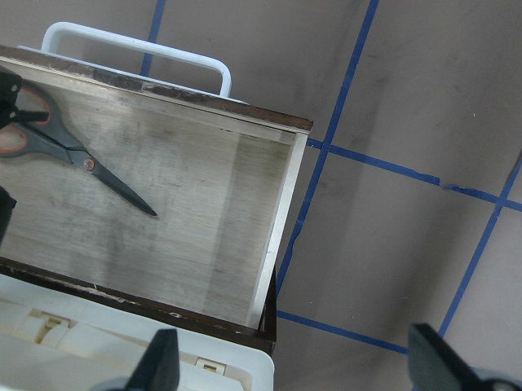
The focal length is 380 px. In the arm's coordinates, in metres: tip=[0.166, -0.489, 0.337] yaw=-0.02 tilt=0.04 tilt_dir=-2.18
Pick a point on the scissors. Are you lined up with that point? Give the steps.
Scissors: pixel (47, 136)
Spot straight below the gripper: (283, 235)
Error right in the image ≈ -0.222 m
Error up in the image ≈ 0.091 m
Image right, in the arm's axes = (cos(yaw), sin(yaw)) = (cos(-0.02), sin(-0.02)) = (1.000, -0.020)
Image up, in the arm's axes = (-sin(yaw), cos(yaw)) = (0.020, 1.000)
Move = error right × image right + error up × image up = -0.222 × (1.000, -0.020) + 0.091 × (0.020, 1.000) = (-0.220, 0.095) m
New position = tip + move = (0.166, -0.489) + (-0.220, 0.095) = (-0.054, -0.394) m
Distance to move = √((-0.220)² + 0.095²) = 0.240 m
Lined up (within 0.02 m)? 0.240 ≥ 0.02, so no
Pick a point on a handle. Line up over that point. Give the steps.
Handle: pixel (62, 28)
Spot straight below the gripper: (283, 235)
Error right in the image ≈ -0.185 m
Error up in the image ≈ 0.180 m
Image right, in the arm's axes = (cos(yaw), sin(yaw)) = (cos(-0.02), sin(-0.02)) = (1.000, -0.020)
Image up, in the arm's axes = (-sin(yaw), cos(yaw)) = (0.020, 1.000)
Move = error right × image right + error up × image up = -0.185 × (1.000, -0.020) + 0.180 × (0.020, 1.000) = (-0.181, 0.184) m
New position = tip + move = (0.166, -0.489) + (-0.181, 0.184) = (-0.015, -0.305) m
Distance to move = √((-0.181)² + 0.184²) = 0.258 m
Lined up before the move (within 0.02 m)? 0.258 ≥ 0.02, so no
